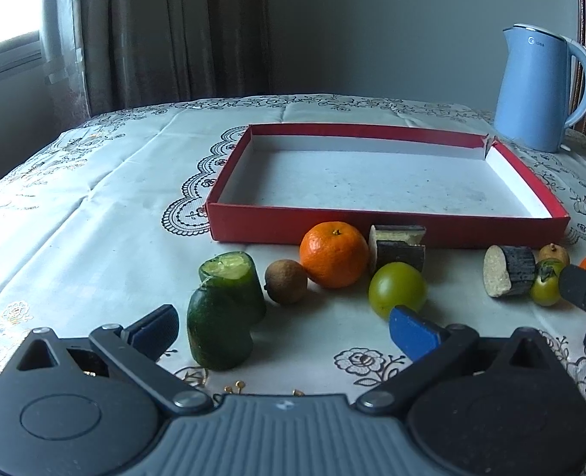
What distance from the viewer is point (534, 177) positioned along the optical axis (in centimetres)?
26.3

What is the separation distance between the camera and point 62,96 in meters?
0.619

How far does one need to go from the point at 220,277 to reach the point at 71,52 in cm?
80.6

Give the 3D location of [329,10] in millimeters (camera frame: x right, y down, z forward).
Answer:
(149, -879, 1008)

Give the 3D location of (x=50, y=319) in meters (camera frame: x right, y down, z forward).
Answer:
(-0.165, 0.057, 0.167)

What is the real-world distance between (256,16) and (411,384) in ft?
4.622

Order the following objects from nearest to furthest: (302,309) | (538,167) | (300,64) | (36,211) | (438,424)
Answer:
(438,424)
(302,309)
(36,211)
(538,167)
(300,64)

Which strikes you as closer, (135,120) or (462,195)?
(462,195)

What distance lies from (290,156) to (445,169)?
7.12 inches

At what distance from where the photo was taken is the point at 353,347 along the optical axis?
0.537 ft

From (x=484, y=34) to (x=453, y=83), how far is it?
23.9cm

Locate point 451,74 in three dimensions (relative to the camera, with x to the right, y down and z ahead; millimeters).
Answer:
(593, -599, 970)

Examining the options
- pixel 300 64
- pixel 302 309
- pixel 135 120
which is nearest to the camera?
pixel 302 309

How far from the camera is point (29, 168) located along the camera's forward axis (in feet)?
1.303

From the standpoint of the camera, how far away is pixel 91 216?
270 mm

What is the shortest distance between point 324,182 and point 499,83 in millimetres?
1061

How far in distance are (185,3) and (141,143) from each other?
65.9 cm

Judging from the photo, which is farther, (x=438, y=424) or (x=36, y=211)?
(x=36, y=211)

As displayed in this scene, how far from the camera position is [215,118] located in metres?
0.506

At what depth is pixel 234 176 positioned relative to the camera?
0.970ft

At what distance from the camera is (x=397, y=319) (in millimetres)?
126

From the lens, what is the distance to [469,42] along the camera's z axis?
865 millimetres

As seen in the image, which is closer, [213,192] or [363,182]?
[213,192]
